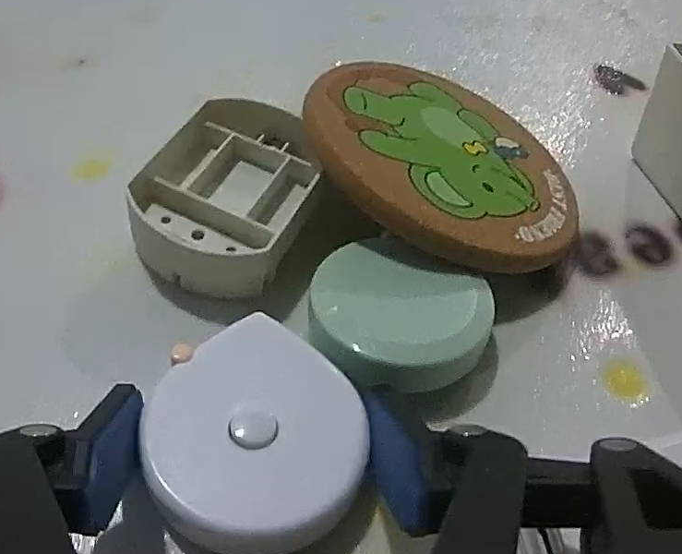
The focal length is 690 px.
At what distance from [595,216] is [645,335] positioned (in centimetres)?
5.3

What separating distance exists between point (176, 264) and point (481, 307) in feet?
0.274

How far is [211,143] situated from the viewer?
21.0cm

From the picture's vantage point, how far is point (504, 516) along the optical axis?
0.081 m

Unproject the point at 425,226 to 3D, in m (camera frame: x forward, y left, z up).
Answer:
(0.182, -0.023, 0.013)

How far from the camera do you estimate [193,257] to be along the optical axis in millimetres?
181

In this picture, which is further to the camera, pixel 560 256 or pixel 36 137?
pixel 36 137

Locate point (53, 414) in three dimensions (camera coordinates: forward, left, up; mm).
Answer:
(162, 72, -36)

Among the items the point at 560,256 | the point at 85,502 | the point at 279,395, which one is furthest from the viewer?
the point at 560,256

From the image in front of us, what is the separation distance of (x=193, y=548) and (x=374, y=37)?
24.0 centimetres

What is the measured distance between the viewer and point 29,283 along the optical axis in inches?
7.46

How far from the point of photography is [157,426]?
0.134m

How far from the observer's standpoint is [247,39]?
0.966ft

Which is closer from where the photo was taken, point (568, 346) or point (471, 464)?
point (471, 464)

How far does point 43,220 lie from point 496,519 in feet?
0.586

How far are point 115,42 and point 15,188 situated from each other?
0.105 metres

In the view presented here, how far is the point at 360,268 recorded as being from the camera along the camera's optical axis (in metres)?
0.185

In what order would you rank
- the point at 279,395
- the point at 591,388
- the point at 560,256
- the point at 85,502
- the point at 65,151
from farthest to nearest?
the point at 65,151 → the point at 560,256 → the point at 591,388 → the point at 279,395 → the point at 85,502

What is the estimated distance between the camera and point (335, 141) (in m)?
0.193

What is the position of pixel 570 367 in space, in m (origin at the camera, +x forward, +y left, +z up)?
(0.188, -0.066, -0.026)

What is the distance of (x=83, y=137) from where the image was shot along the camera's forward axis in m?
0.239

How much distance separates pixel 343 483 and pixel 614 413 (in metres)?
0.089

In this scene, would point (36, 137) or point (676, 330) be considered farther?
point (36, 137)
